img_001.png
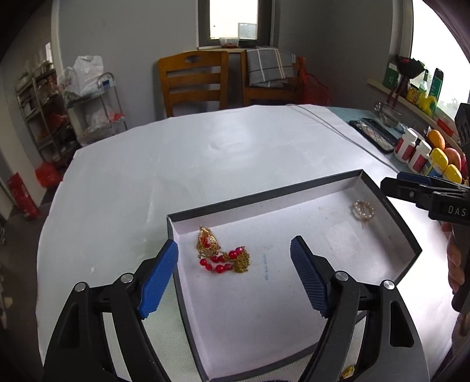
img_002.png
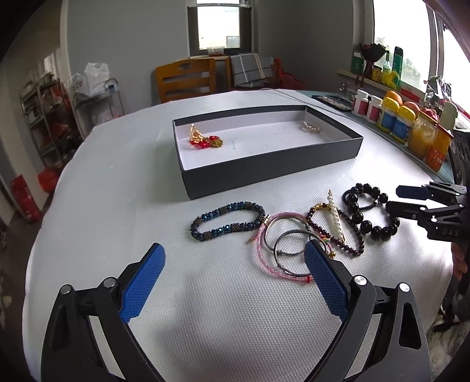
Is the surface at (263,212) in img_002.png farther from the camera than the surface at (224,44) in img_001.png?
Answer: no
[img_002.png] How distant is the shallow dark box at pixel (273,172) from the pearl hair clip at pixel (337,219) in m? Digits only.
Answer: 0.094
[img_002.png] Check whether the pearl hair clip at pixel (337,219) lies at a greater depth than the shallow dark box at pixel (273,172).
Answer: no
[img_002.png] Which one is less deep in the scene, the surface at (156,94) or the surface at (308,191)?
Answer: surface at (308,191)
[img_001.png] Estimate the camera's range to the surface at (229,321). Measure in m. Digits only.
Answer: 0.142
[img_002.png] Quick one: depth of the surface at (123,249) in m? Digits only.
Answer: 0.154
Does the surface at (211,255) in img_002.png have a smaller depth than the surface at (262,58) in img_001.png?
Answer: yes
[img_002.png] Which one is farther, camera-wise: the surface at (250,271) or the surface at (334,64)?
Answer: surface at (334,64)
